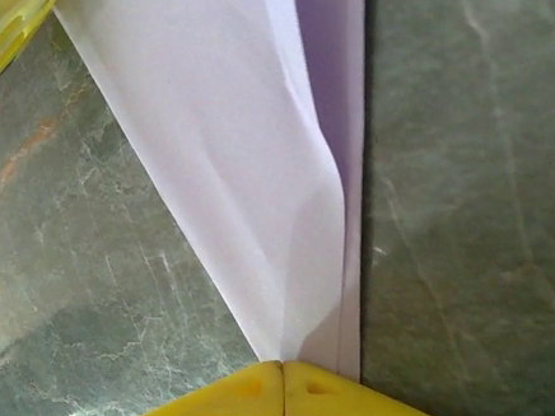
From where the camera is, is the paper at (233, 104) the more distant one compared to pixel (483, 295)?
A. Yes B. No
A
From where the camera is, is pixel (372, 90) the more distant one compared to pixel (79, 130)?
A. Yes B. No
B
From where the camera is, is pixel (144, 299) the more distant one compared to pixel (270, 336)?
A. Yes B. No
A
